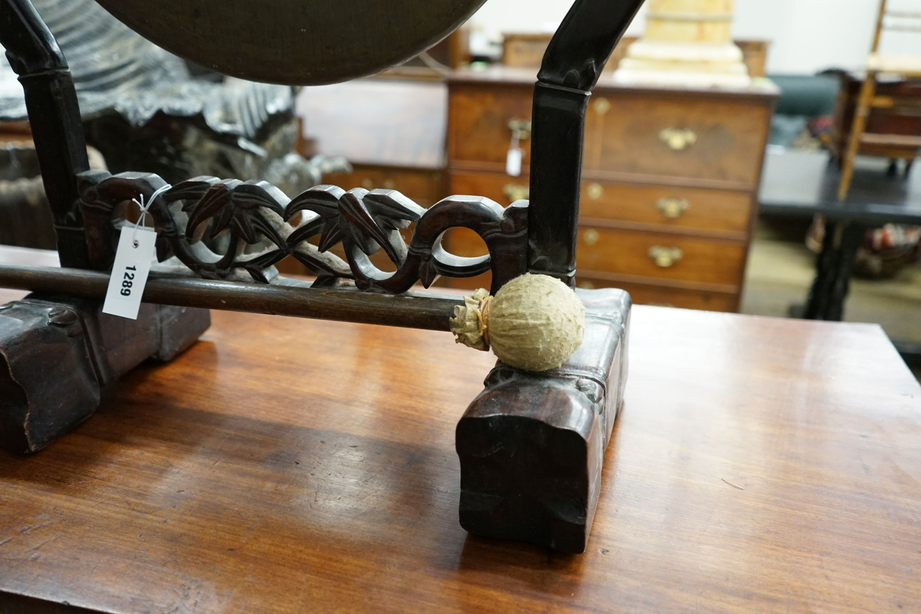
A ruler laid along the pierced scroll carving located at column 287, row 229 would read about 29.9cm.
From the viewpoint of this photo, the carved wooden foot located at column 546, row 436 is 57.4cm away.
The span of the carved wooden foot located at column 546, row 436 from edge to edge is 8.1cm.
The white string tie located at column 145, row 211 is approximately 1.4cm in width.
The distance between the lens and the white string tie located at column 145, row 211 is 70.2cm.
